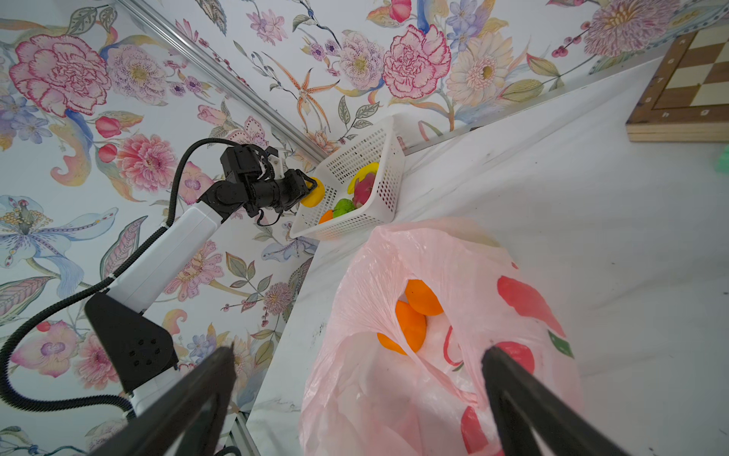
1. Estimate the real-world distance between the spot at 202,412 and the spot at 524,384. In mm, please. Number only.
97
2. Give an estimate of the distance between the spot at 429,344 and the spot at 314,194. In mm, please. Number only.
430
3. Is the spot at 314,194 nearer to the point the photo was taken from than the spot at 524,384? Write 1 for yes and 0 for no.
0
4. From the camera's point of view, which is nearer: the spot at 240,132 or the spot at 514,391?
spot at 514,391
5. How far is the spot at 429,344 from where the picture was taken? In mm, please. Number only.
377
